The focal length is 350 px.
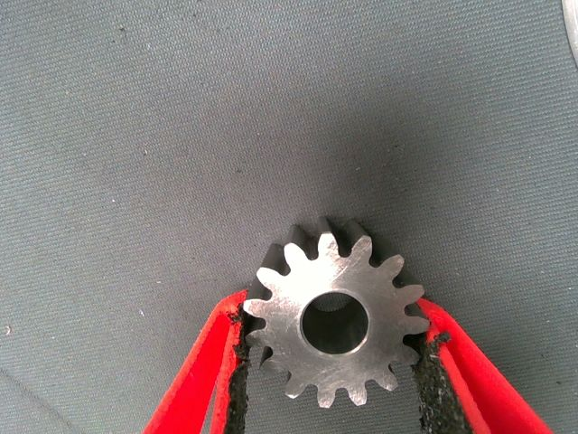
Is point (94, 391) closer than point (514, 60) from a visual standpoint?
No

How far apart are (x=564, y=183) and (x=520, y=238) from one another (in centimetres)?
1.9

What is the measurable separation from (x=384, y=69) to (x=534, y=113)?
42 millimetres

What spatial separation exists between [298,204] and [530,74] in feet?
0.234

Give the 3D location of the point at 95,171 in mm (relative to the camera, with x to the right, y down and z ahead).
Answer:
(-59, -14, 103)

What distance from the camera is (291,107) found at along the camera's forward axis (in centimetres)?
9.7

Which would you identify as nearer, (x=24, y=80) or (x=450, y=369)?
(x=450, y=369)

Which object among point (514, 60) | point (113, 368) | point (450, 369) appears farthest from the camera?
point (113, 368)

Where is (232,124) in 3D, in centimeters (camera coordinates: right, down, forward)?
(-1.8, -2.7, 9.9)

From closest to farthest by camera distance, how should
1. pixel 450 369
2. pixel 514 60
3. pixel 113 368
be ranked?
pixel 450 369
pixel 514 60
pixel 113 368

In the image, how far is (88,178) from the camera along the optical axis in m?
0.103

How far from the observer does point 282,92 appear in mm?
97

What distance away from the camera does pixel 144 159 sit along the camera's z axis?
0.333ft

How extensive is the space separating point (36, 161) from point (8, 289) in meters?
0.043

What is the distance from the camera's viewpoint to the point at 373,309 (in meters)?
0.077

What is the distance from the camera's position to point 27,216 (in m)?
0.106

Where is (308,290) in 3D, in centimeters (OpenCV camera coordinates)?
(0.3, 1.5, 7.6)

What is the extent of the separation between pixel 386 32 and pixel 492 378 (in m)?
0.085

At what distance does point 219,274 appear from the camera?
0.106m

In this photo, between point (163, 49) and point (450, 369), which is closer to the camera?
point (450, 369)

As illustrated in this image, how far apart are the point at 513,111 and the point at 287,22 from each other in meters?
0.066

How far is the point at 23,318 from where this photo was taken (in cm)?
11.2

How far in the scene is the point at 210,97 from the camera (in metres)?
0.098
